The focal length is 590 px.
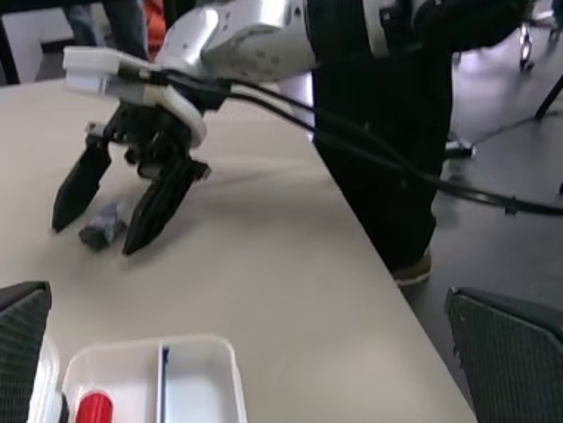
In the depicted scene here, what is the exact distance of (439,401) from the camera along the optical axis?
0.860ft

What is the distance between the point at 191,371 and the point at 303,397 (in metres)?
0.055

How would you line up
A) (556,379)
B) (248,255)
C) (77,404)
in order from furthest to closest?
(248,255)
(77,404)
(556,379)

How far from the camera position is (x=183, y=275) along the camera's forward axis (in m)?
0.349

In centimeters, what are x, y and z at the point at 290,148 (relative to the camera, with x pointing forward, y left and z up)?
(49.6, -0.6, 5.1)

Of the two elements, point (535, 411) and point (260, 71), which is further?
point (260, 71)

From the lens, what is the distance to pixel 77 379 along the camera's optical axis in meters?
0.273

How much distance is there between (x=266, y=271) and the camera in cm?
35.0

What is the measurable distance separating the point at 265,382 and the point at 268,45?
217 millimetres

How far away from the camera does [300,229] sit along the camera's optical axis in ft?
1.274

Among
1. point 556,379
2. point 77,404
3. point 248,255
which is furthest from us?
point 248,255

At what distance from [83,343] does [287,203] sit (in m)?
0.180

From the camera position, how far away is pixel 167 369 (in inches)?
10.88

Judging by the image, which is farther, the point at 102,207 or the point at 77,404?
the point at 102,207

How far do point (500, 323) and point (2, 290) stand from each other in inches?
3.00

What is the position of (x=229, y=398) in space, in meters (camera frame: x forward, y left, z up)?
(0.262, 0.024, -0.086)

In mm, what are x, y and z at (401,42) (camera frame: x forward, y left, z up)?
(374, -71, 101)

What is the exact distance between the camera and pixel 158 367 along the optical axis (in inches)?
10.73

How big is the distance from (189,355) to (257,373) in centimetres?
3.5

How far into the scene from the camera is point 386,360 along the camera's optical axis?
0.285 m

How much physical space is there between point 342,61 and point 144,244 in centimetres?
17.3

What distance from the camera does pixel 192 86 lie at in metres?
0.398
